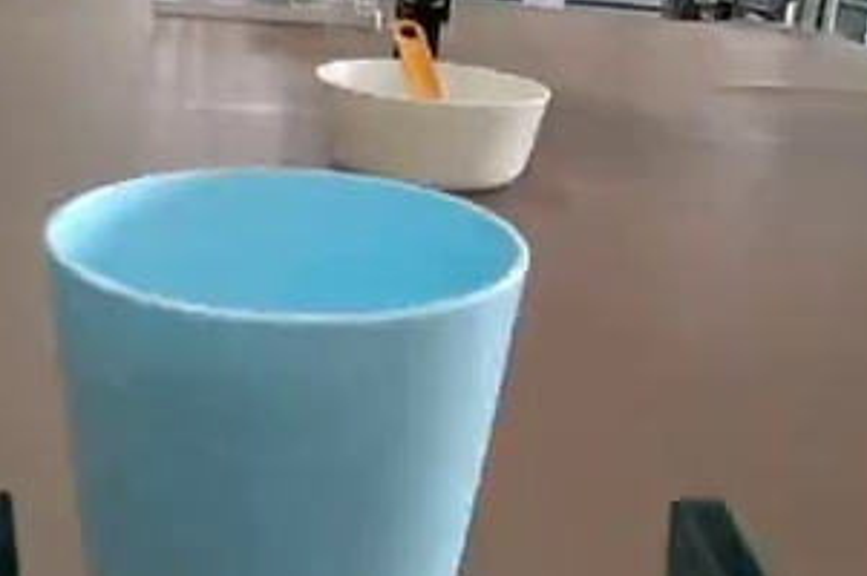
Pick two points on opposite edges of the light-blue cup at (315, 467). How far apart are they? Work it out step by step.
Real size ≈ 6.4 cm
Opposite edges: (78, 497), (484, 446)
Apparent size = sqrt((484 - 78)^2 + (497 - 446)^2) = 409 px
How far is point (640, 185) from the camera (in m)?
0.583
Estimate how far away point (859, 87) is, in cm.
100.4
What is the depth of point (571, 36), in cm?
118.4
